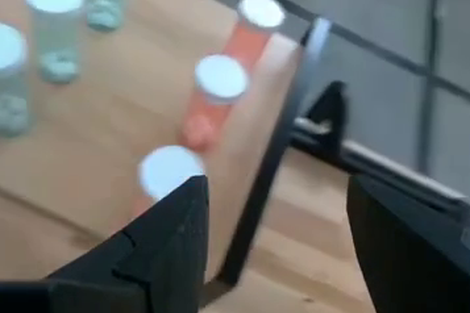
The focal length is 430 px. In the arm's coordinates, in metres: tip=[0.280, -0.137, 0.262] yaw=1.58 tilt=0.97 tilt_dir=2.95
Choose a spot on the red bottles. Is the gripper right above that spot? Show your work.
Red bottles: pixel (217, 99)
Going straight down, the gripper lands at: (195, 290)
Gap right in the image ~ -0.005 m, ignoring height (the point only appears right of the landing spot because of the viewpoint)
Gap up in the image ~ 0.077 m
Image right, in the arm's axes = (cos(yaw), sin(yaw)) = (cos(1.58), sin(1.58)) = (-0.009, 1.000)
Image up, in the arm's axes = (-sin(yaw), cos(yaw)) = (-1.000, -0.009)
Move = gap right * image right + gap up * image up = -0.005 * (-0.009, 1.000) + 0.077 * (-1.000, -0.009) = (-0.077, -0.006) m
Goal = tip + move = (0.280, -0.137) + (-0.077, -0.006) = (0.203, -0.143) m
Length of the move = sqrt((-0.077)**2 + (-0.006)**2) = 0.077 m
Lined up (within 0.02 m)? 0.077 >= 0.02, so no
